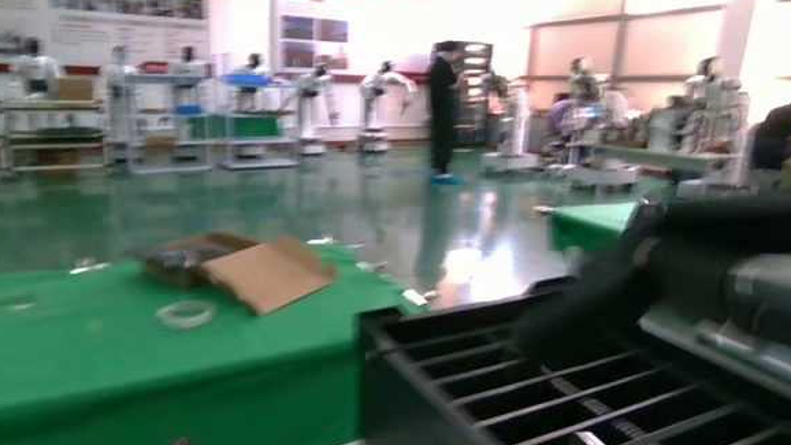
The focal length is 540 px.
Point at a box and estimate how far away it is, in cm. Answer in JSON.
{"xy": [71, 88], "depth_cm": 616.7}
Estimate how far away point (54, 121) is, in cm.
597.9
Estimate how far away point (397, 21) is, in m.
7.971
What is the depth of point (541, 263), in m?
3.645
